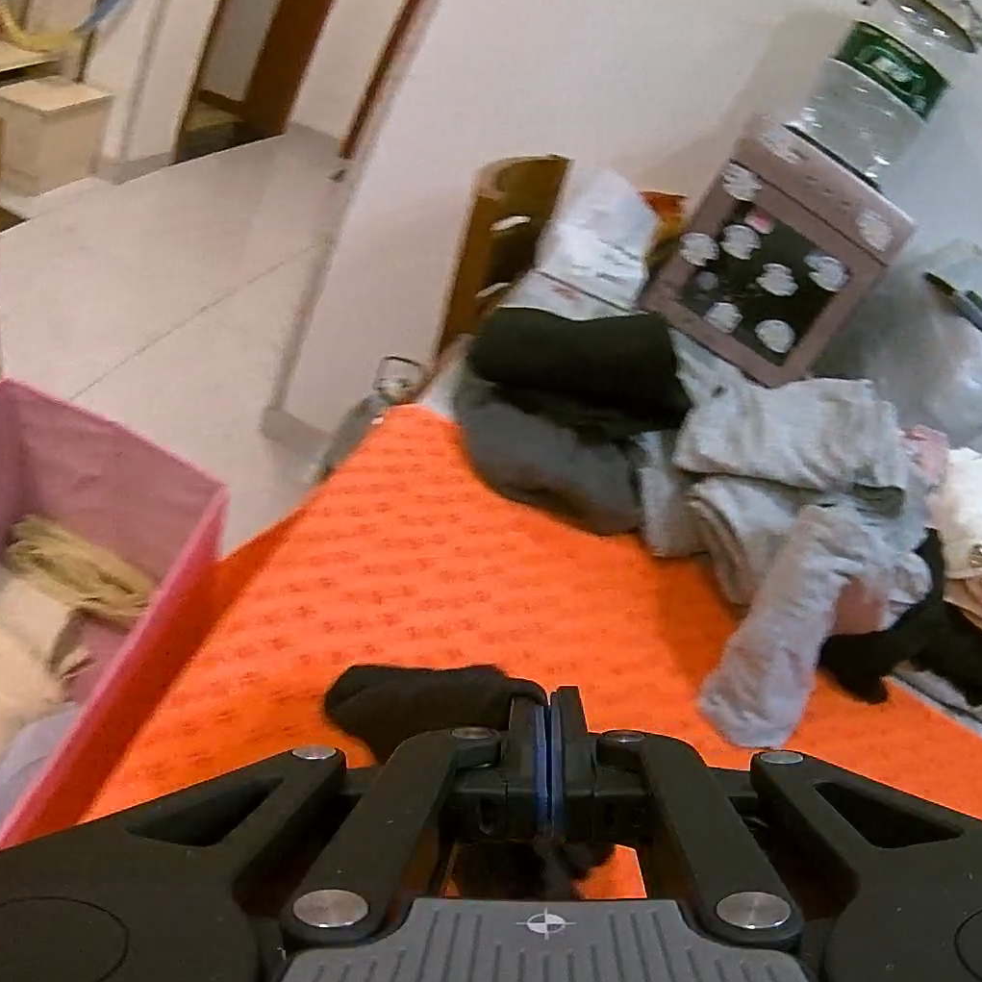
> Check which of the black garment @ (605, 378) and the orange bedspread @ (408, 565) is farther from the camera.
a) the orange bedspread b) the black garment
b) the black garment
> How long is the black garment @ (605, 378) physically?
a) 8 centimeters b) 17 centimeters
b) 17 centimeters
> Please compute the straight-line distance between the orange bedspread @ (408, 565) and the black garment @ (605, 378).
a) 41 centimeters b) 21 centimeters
b) 21 centimeters
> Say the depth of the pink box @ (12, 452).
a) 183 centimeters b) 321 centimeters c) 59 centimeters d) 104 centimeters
c) 59 centimeters
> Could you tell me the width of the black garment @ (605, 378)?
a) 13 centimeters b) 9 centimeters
b) 9 centimeters
